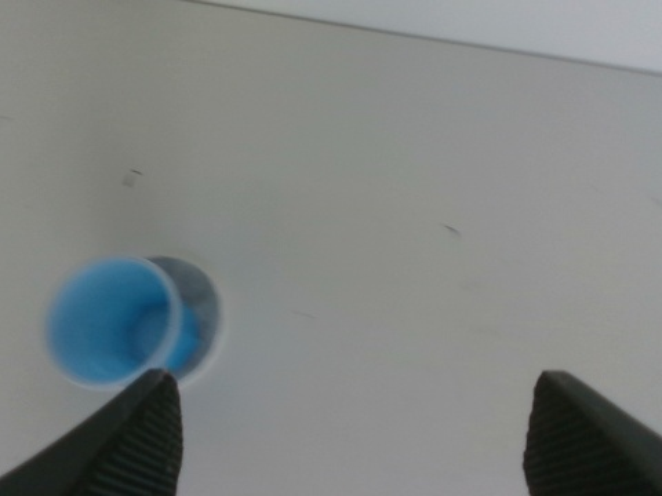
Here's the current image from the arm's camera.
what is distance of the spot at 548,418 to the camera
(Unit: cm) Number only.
10.8

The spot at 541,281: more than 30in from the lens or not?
no

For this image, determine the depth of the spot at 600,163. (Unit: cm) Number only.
42.1

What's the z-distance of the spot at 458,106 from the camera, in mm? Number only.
441

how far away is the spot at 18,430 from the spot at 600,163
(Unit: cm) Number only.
42.0

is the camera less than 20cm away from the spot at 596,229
no

